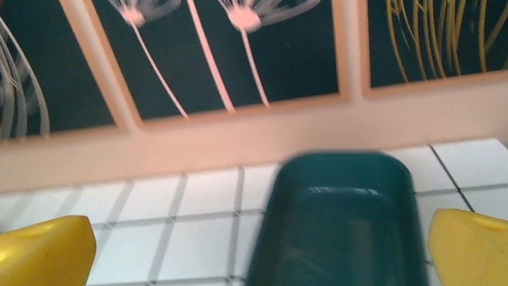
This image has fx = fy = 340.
(1) Determine, in the wrist camera frame, whether the TCP must shift up or down to point straight at the dark teal plastic bin @ (338, 246).
Solution: Down, toward the dark teal plastic bin @ (338, 246).
(2) Where does the dark teal plastic bin @ (338, 246) sit laterally compared with the fingertips? Answer in cm.
Solution: 10.0 centimeters to the right, more or less.
(3) how far forward along the tool axis is the dark teal plastic bin @ (338, 246) relative to the finger tips
Answer in cm.
Solution: Still 22.4 centimeters.
